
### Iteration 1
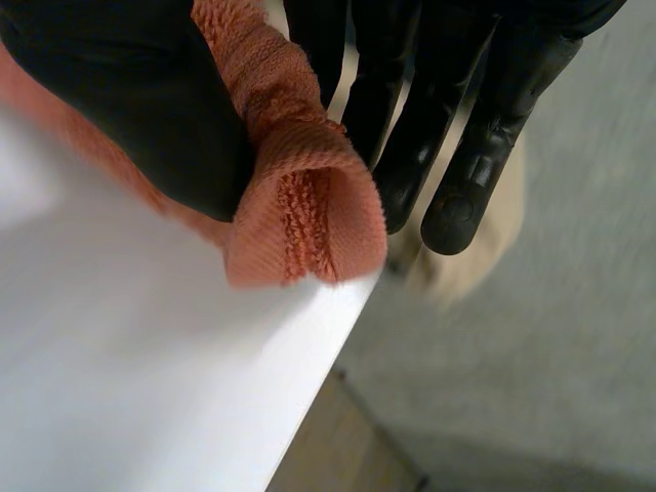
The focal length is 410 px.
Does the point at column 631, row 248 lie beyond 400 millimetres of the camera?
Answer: yes

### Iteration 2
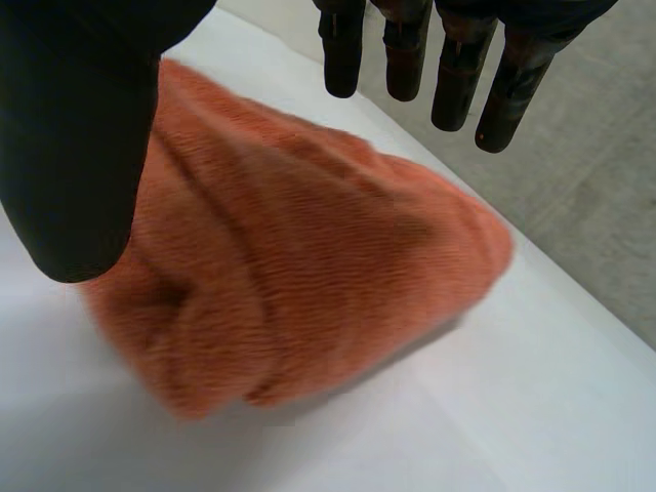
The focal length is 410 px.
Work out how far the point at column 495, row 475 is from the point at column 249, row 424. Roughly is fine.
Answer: Somewhere around 123 millimetres.
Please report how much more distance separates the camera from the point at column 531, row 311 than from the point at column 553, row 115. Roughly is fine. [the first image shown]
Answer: 219 millimetres.
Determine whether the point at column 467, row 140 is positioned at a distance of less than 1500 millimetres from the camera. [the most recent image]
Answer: yes
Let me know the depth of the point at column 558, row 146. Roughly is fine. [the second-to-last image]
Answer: The point at column 558, row 146 sits about 617 millimetres away.
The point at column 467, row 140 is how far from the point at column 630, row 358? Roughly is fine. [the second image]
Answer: Straight line: 438 millimetres.
